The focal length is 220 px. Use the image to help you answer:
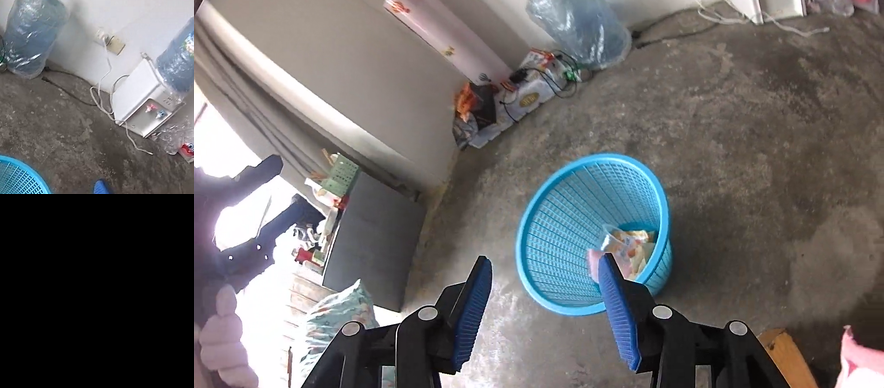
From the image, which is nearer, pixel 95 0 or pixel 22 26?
pixel 22 26

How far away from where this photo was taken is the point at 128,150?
1.168 metres

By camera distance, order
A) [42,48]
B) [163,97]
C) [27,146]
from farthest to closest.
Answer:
[163,97] > [42,48] > [27,146]

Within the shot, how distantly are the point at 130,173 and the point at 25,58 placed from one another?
76.8 centimetres

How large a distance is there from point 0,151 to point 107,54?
0.830 meters

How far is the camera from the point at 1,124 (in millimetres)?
772

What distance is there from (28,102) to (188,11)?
3.303 feet

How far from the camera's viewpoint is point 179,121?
1363mm

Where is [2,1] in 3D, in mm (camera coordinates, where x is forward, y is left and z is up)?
(1020, 470, 541)

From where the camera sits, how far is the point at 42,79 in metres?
1.124

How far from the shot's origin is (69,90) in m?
1.197

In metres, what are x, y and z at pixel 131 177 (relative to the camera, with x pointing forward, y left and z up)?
(1.040, -0.189, -0.391)

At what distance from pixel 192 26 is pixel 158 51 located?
11.85 inches

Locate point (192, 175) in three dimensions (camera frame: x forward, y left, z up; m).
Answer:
(1.489, -0.767, -0.553)

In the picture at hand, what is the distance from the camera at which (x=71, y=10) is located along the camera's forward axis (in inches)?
43.33

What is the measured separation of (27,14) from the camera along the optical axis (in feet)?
2.854

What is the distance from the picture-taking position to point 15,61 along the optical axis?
99.3cm

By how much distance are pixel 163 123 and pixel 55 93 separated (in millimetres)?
665

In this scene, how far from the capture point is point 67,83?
1.234 metres

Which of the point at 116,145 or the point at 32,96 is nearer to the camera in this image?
the point at 32,96

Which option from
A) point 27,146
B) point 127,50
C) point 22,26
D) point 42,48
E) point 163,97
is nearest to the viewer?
point 27,146

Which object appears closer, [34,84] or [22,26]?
[22,26]

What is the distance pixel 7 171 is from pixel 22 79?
0.628m
